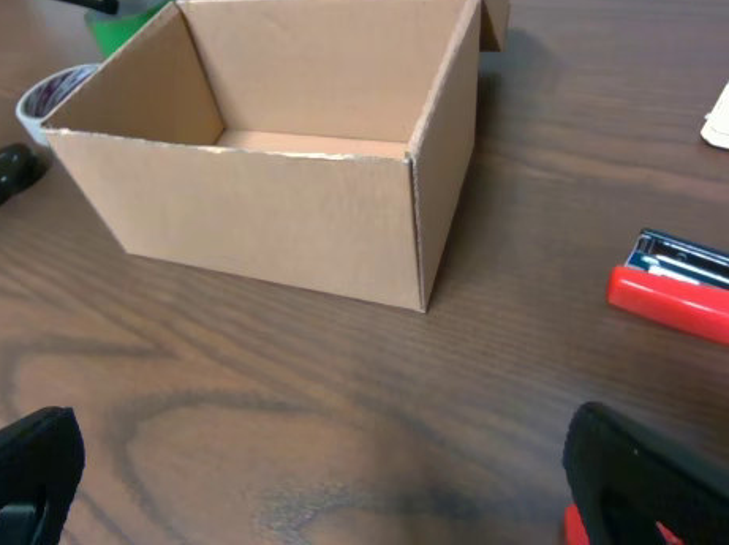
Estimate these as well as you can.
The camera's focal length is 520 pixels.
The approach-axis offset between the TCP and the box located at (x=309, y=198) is 5.2 in.
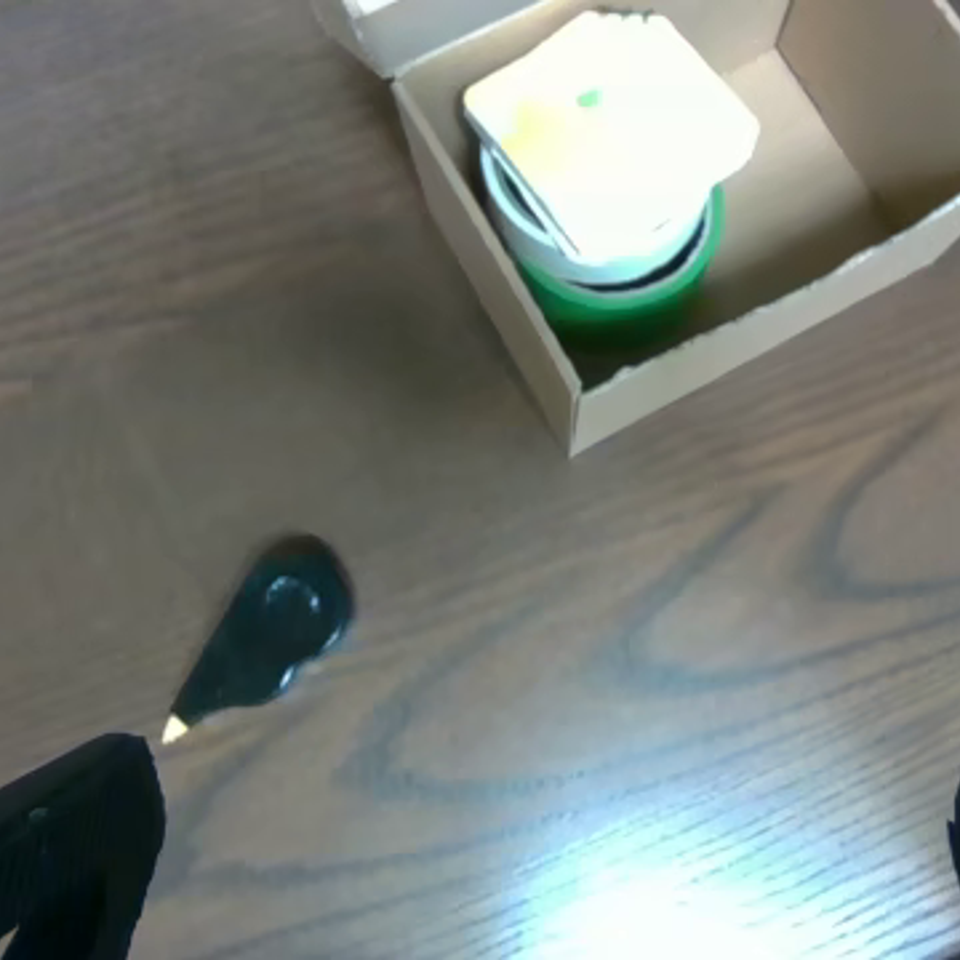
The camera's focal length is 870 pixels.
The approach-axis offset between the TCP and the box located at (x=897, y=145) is 12.8 in.
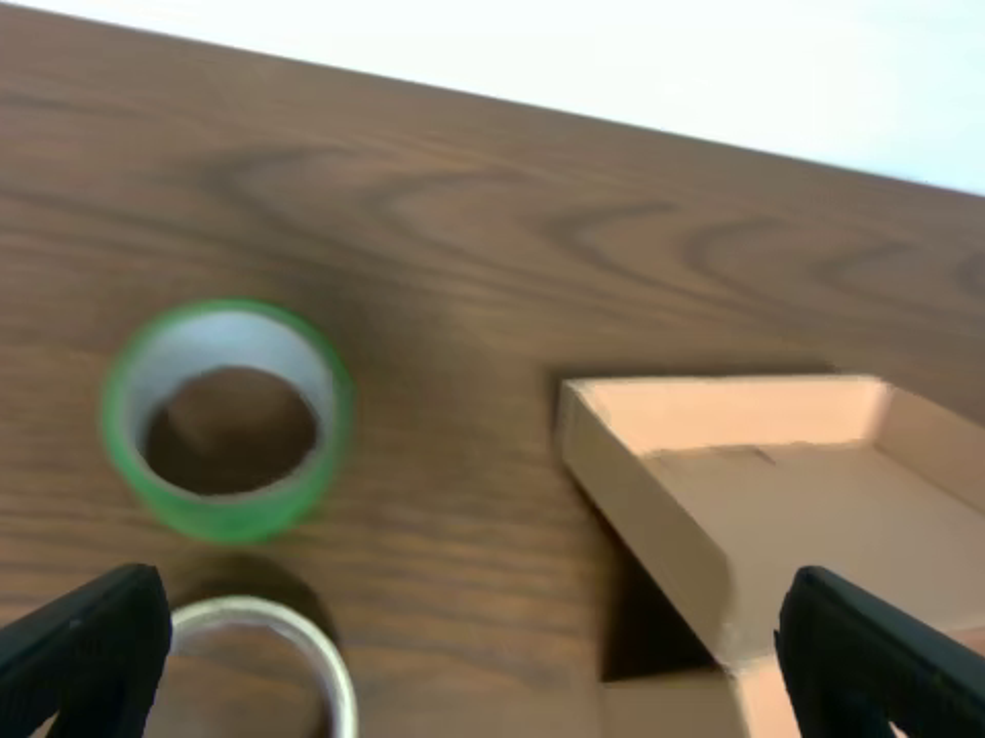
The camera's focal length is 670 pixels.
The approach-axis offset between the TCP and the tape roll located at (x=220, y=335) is 7.5 in.
